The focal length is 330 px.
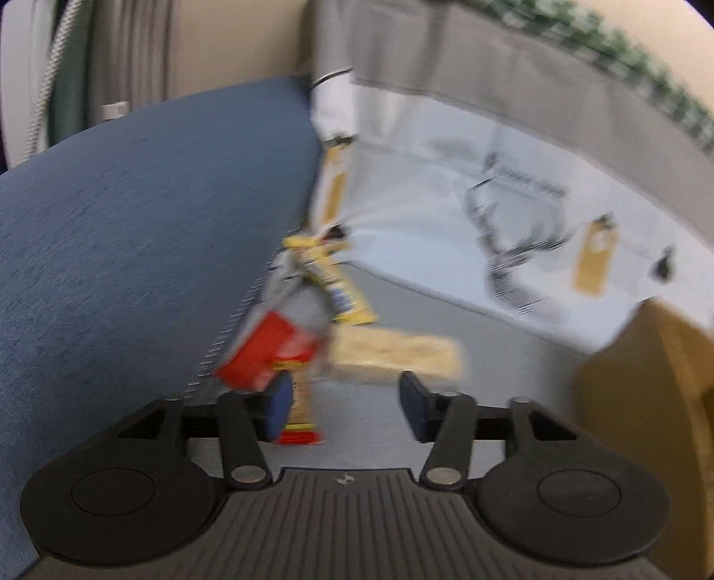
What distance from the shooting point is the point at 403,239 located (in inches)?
16.81

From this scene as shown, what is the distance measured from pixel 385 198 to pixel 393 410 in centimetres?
29.3

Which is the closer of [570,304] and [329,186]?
[329,186]

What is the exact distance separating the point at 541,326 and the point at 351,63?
399mm

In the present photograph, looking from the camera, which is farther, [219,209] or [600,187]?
[600,187]

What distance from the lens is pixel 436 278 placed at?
0.38m

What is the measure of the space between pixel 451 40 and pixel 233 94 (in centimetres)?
29.7

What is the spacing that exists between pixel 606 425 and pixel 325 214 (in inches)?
14.46

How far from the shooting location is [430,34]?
0.33 metres

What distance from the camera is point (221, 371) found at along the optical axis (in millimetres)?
238

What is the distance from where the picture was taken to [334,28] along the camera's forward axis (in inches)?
12.32

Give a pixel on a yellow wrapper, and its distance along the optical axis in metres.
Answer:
(330, 281), 0.310 metres

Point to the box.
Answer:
(652,402)

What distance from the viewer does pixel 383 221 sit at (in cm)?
43.6

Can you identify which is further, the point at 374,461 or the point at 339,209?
the point at 339,209

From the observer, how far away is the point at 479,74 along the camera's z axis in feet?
1.15

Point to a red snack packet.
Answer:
(263, 357)

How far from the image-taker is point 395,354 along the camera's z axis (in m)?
0.26

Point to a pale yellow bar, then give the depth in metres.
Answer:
(397, 357), 0.260 metres

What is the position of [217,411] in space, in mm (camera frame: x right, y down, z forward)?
(-37, 32, 87)

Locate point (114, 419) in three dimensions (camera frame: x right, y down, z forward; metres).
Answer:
(-0.101, 0.052, 0.112)
